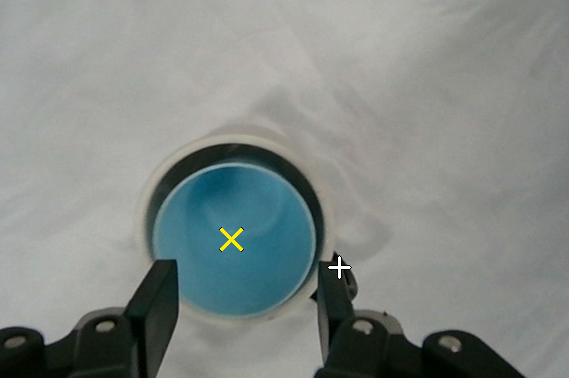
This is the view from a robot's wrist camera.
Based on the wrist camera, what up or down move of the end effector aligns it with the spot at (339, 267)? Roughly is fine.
2 centimetres up
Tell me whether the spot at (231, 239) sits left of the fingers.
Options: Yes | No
Yes
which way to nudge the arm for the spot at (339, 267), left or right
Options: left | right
right
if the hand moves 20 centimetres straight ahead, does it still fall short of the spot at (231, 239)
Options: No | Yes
No
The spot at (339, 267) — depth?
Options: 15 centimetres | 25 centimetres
15 centimetres
